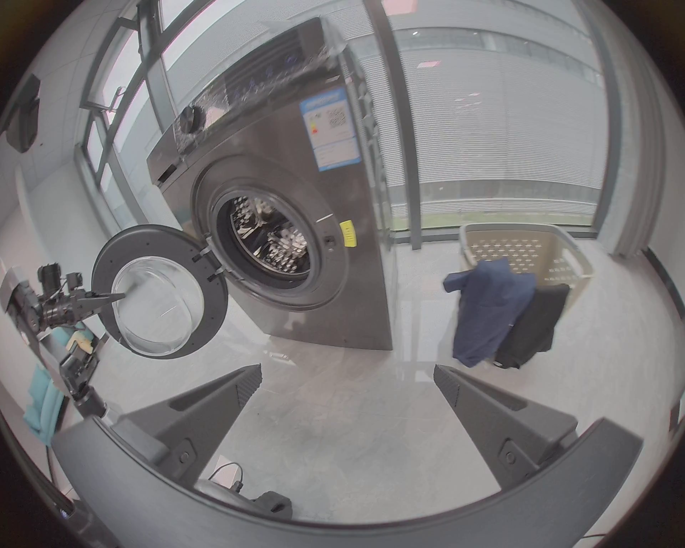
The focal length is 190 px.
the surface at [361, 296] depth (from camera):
44.7 cm
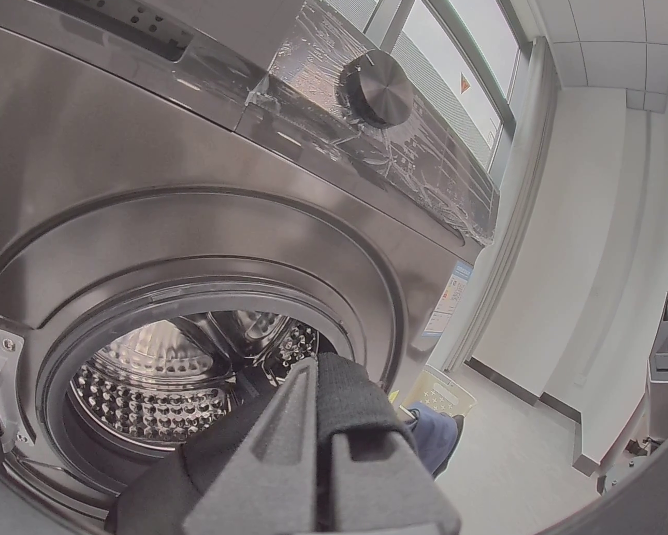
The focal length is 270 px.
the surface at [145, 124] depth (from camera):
10.9 cm
